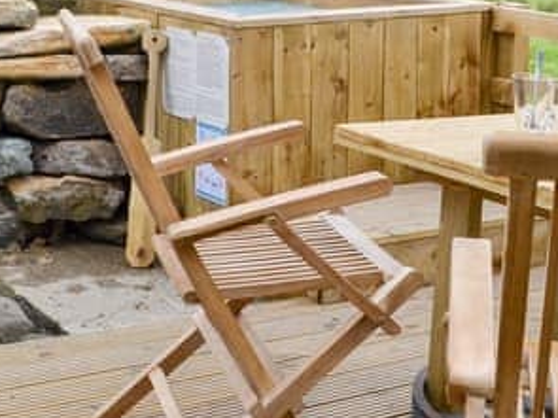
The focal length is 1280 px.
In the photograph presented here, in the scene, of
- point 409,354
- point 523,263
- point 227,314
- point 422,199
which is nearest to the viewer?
point 523,263

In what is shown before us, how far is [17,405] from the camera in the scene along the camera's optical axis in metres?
3.10

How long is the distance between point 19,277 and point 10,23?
2.88 ft

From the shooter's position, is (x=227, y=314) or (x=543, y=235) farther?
(x=543, y=235)

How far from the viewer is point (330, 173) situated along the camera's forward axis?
4293 mm

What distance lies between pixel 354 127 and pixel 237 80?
3.95 ft

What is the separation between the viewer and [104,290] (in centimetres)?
410

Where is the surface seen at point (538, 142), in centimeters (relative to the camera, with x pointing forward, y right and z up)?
(139, 28, 7)

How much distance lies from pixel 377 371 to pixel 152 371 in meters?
0.71

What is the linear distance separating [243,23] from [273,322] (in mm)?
929

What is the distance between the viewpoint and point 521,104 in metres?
2.72

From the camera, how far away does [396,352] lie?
355 centimetres

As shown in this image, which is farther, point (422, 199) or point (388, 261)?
point (422, 199)

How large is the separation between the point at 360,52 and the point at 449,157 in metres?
1.71

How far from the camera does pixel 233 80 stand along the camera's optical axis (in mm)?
4002

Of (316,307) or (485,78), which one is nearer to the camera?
(316,307)

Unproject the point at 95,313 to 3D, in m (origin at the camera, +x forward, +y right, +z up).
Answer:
(3.87, -0.55, -0.31)

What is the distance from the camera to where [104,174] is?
4.52 m

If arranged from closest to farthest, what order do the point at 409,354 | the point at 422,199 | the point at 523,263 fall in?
1. the point at 523,263
2. the point at 409,354
3. the point at 422,199

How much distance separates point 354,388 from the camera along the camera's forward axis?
3.28m

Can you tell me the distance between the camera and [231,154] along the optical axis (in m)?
2.91

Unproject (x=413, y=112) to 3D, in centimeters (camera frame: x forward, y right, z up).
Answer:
(444, 46, 33)

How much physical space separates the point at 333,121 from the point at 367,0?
0.84 meters
